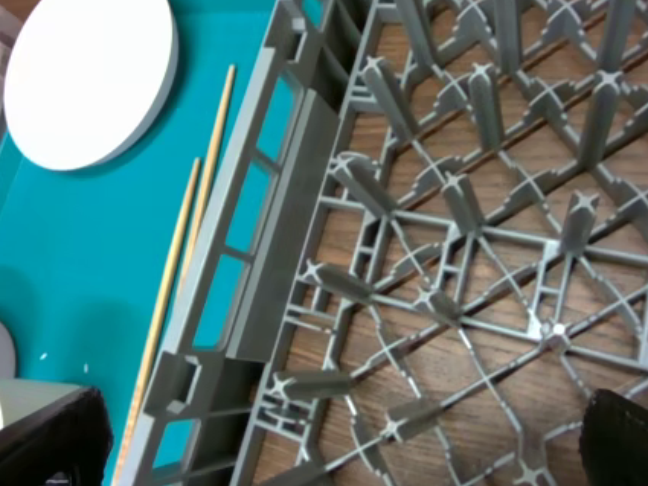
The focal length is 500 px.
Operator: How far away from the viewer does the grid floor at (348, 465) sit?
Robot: 0.277 metres
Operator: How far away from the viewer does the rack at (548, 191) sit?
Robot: 0.268 metres
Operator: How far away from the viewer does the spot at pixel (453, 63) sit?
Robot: 0.320 metres
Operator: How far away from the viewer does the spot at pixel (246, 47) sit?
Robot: 0.395 metres
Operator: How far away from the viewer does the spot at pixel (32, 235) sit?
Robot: 0.435 metres
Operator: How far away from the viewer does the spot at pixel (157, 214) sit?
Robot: 0.386 metres
